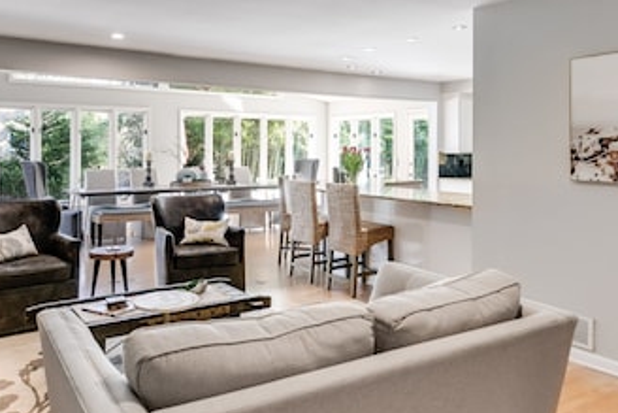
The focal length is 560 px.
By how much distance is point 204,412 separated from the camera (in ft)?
4.59

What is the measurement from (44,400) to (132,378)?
203 centimetres

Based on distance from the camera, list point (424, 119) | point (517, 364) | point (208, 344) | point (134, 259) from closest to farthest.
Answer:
point (208, 344) < point (517, 364) < point (134, 259) < point (424, 119)

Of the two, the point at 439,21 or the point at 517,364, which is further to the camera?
the point at 439,21

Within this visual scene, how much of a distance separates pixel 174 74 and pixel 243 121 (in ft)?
15.3

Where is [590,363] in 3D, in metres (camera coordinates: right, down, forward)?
(1.78, 0.97, 3.85)

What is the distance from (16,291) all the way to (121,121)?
227 inches

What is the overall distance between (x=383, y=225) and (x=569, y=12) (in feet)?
8.56

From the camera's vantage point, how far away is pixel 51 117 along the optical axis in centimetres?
864

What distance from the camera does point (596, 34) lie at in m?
3.58

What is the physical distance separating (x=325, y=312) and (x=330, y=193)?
3524mm

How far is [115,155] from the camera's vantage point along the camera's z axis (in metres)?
9.27

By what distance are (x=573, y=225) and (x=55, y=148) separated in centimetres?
764

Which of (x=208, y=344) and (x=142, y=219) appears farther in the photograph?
(x=142, y=219)

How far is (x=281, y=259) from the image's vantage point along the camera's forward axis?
22.0 ft

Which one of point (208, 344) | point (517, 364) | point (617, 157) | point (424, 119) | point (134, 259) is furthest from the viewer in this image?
point (424, 119)

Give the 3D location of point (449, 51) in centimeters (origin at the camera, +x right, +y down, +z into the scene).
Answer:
(156, -176, 628)

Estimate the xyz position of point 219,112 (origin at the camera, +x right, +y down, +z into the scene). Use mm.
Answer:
(-1708, -1801, 10357)

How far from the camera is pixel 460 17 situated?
4.55 metres

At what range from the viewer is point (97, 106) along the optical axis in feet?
29.5

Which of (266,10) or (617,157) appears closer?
(617,157)

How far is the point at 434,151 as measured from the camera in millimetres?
9771

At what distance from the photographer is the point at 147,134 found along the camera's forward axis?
9572mm
